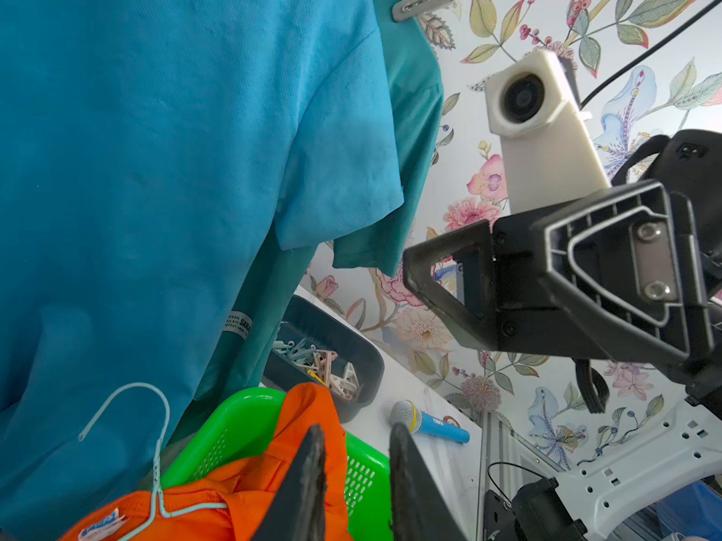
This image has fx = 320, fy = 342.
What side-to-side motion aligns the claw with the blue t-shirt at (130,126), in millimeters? Left 160 millimeters.
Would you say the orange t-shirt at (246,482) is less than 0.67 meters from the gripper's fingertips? Yes.
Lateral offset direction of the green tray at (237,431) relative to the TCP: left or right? Left.
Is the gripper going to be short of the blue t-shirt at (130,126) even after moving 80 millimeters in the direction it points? Yes.
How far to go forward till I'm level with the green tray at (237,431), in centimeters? 18.4 centimeters.
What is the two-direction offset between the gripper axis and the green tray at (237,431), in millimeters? Left 143 millimeters; down 243 millimeters.
